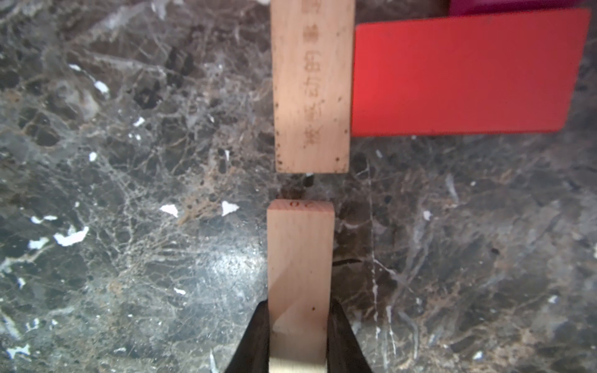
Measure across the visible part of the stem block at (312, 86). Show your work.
Real size ~ 2.5 cm
Edge pixels: (272, 86), (351, 86)
Apparent size = 351 - 272 = 79 px
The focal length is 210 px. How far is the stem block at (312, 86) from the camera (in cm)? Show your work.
Distance from the camera = focal length * real size / apparent size = 210 * 2.5 / 79 = 6.6 cm
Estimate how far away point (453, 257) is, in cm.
8.7
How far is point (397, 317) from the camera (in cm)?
9.6
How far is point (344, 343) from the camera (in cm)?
6.8
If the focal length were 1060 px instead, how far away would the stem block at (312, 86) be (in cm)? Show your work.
Distance from the camera = focal length * real size / apparent size = 1060 * 2.5 / 79 = 33.5 cm
